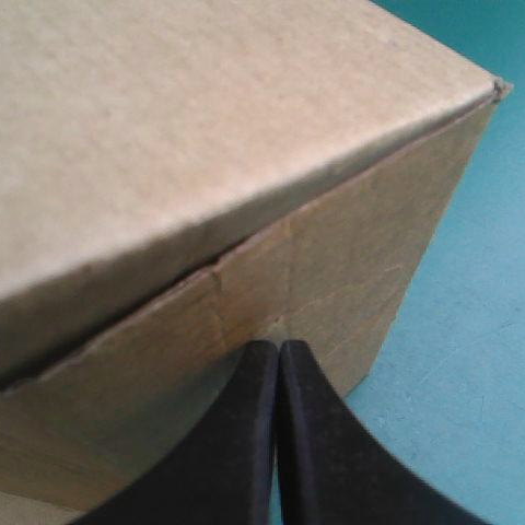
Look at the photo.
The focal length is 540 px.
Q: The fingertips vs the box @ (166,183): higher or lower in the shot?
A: lower
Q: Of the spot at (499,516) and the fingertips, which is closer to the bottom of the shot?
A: the spot at (499,516)
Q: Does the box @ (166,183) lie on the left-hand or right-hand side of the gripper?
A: left
